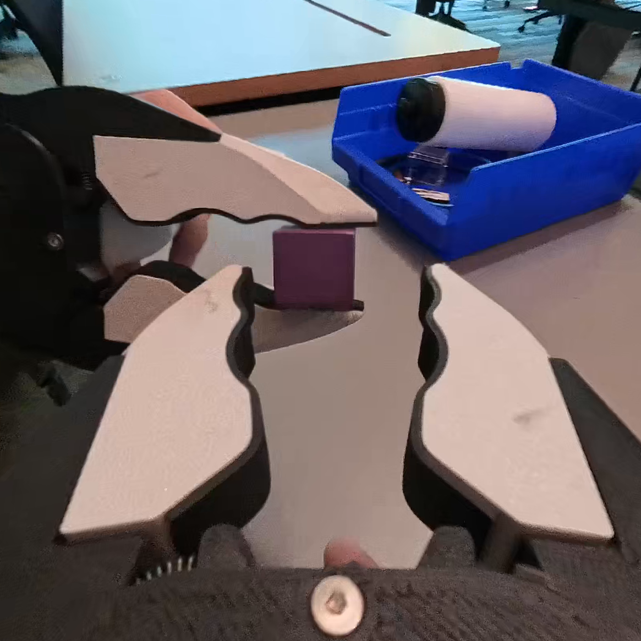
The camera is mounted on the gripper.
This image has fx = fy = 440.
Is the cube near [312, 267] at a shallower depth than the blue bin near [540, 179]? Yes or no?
Yes.
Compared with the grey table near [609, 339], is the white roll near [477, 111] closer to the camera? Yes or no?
No.
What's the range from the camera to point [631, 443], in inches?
2.9 inches.
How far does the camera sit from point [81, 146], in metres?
0.141 metres.
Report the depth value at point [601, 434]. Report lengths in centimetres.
7.4 centimetres.
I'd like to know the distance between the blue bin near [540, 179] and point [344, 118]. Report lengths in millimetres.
219 millimetres.
